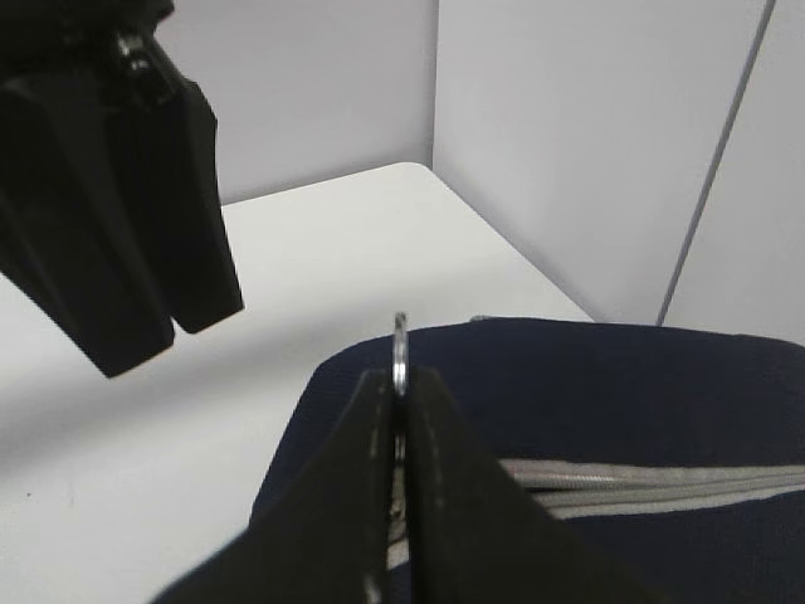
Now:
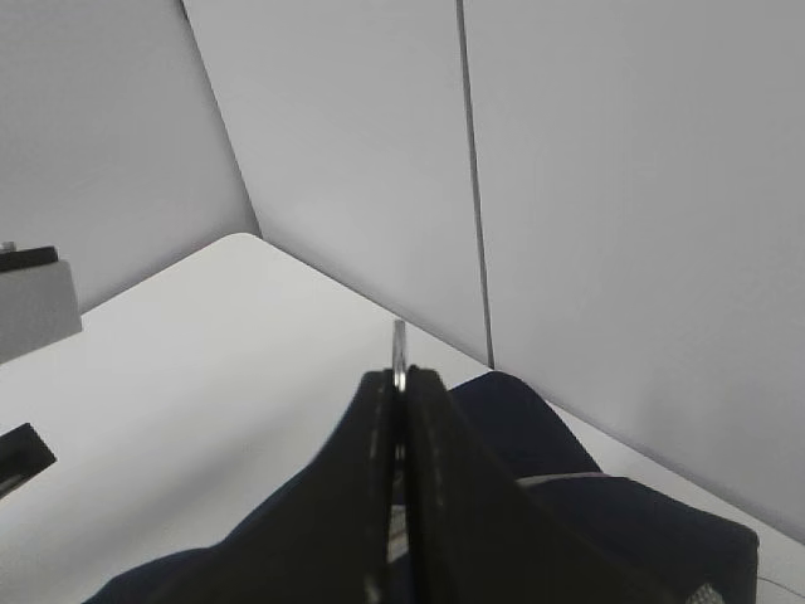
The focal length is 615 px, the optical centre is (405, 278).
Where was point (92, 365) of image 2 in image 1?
[260, 241]
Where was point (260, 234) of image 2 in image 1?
[431, 166]
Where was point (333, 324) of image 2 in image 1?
[487, 274]
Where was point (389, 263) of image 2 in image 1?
[563, 233]
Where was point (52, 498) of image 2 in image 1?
[209, 345]
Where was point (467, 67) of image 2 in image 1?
[751, 59]
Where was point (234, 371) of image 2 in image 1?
[386, 288]
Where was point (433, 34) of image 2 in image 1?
[725, 17]
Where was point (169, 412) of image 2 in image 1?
[321, 304]
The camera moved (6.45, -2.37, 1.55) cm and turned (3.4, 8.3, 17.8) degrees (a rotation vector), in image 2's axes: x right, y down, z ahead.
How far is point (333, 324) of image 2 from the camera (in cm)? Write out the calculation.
Same point in image 1: (487, 274)
Lens distortion: small
Without the rotation = (487, 274) rotated by (-3.4, -8.3, -17.8) degrees = (399, 299)
Shift in x = 399 - 333 = 66 px
Pixels from centre = 399 - 405 = -6 px
Depth = (focal length · move right - pixels from centre · move ahead) / shift = (615 · 6.45 - (-6) · 1.55) / 66 = (3966.75 - (-9.3)) / 66 = 3976.05 / 66 = 60.2 cm
